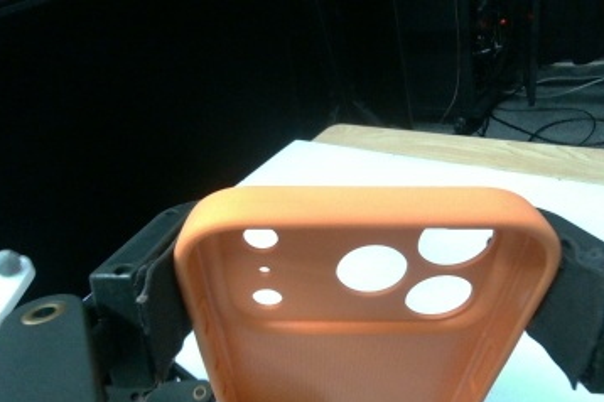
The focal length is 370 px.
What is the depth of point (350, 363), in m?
0.099
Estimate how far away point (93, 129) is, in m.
0.859
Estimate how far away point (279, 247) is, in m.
0.079
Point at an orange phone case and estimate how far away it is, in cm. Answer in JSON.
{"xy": [309, 340], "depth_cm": 9.4}
